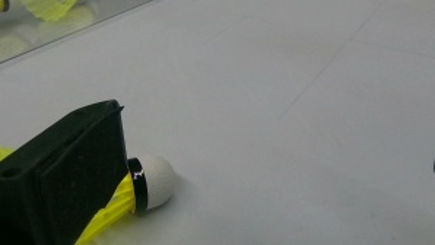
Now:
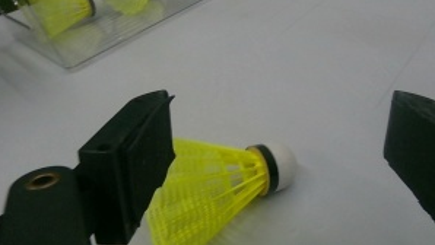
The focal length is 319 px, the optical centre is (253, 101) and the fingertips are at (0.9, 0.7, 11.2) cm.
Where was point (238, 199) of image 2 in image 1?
[100, 219]
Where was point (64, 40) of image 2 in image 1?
out of view
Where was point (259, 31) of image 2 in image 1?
[181, 41]
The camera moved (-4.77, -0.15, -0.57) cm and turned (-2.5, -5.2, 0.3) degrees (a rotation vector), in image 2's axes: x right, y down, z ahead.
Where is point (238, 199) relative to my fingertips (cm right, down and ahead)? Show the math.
Same point in image 1: (100, 219)
Lens distortion: small
With the camera's turn undone = (100, 219) rotated by (2.5, 5.2, -0.3) degrees = (137, 200)
Parallax in x = 137 − 238 = -101 px
Pixels from centre = 137 − 253 = -116 px
Depth = (focal length × move right − pixels from centre × move ahead) ÷ parallax = (319 × (-4.77) − (-116) × (-0.57)) ÷ (-101) = (-1521.63 − 66.12) ÷ (-101) = -1587.75 ÷ (-101) = 15.7 cm
Right of the camera = (x − centre x) × depth ÷ focal length = (238 − 253) × 15.7 ÷ 319 = -0.7 cm
Down from the camera = (y − centre y) × depth ÷ focal length = (199 − 101) × 15.7 ÷ 319 = 4.8 cm
From the fingertips = (right, down, depth) − fingertips = (-0.7, 4.8, 15.7) − (0.9, 0.7, 11.2) = (-1.6, 4.1, 4.5) cm
Is that point where the fingertips would close? no
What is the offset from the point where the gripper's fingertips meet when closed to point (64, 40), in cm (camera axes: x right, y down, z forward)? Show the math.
Same point in image 1: out of view, so can't triangulate
Depth by eye ≈ 28.6 cm
Right of the camera ≈ -17.1 cm
Down from the camera ≈ -5.6 cm
From the fingertips = (right, down, depth) − fingertips = (-17.1, -5.6, 28.6) − (0.9, 0.7, 11.2) = (-18.0, -6.3, 17.4) cm
Is that point where the fingertips would close? no
